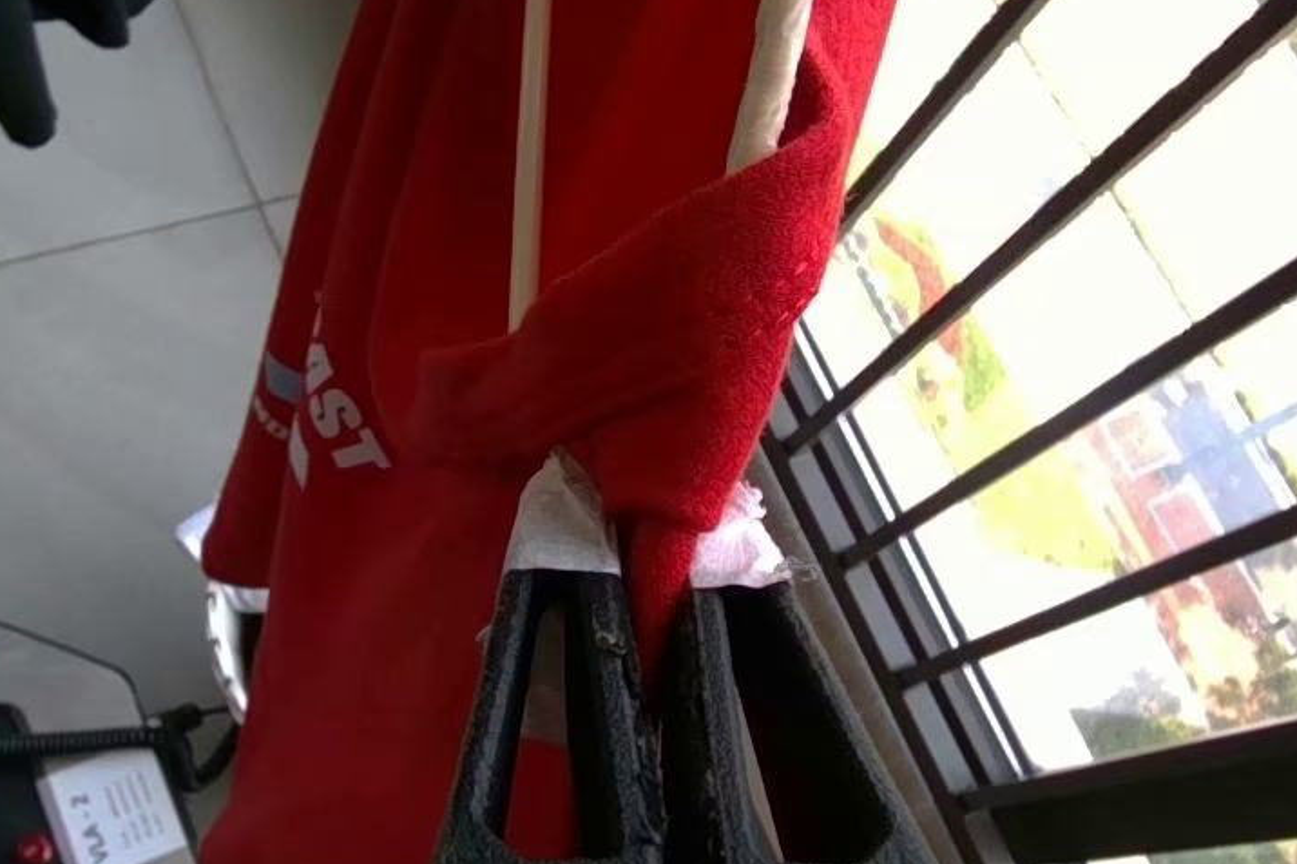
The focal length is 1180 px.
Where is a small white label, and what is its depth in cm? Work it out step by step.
Location: (107, 790)
Edge pixels: (56, 835), (168, 792)
Size in the image = √((168 - 56)² + (835 - 792)²) = 120 px
Physical size ≈ 9.3 cm
Distance from the camera = focal length × physical size / size in the image = 1180 × 9.3 / 120 = 91.5 cm
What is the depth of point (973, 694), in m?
1.082
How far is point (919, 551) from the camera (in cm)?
108.1
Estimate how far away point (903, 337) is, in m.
0.983
